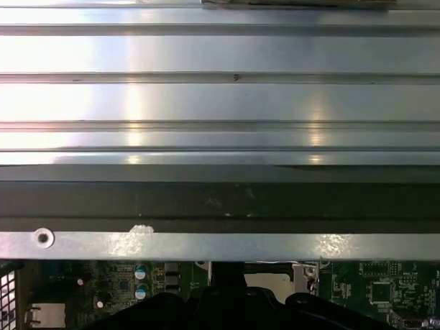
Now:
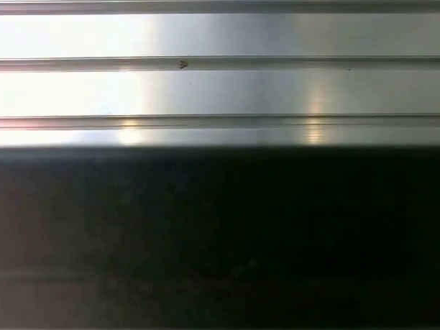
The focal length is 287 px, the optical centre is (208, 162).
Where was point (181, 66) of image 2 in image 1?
[235, 79]
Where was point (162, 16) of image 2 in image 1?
[219, 38]
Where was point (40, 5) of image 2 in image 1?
[117, 27]
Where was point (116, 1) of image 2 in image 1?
[181, 24]
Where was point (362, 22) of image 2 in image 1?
[383, 44]
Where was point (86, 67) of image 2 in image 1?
[156, 80]
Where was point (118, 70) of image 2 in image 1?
[182, 82]
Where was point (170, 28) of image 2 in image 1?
[225, 48]
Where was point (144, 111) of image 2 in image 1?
[204, 116]
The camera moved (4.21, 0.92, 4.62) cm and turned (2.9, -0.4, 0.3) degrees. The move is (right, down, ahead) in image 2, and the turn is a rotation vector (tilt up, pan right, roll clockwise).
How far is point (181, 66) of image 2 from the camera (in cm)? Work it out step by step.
Same point in image 1: (235, 79)
Lens distortion: small
With the camera's turn undone = (235, 79) rotated by (-2.9, 0.4, -0.3) degrees = (236, 94)
Shift in x = 236 - 181 = 55 px
Pixels from centre = 236 - 208 = 28 px
Depth = (focal length * move right - pixels from centre * move ahead) / shift = (287 * 4.21 - 28 * 4.62) / 55 = (1208.27 - 129.36) / 55 = 1078.91 / 55 = 19.6 cm
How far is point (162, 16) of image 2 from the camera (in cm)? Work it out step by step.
Same point in image 1: (219, 38)
Lens distortion: small
With the camera's turn undone = (219, 38) rotated by (-2.9, 0.4, -0.3) degrees = (220, 55)
Shift in x = 220 - 162 = 58 px
Pixels from centre = 220 - 208 = 12 px
Depth = (focal length * move right - pixels from centre * move ahead) / shift = (287 * 4.21 - 12 * 4.62) / 58 = (1208.27 - 55.44) / 58 = 1152.83 / 58 = 19.9 cm
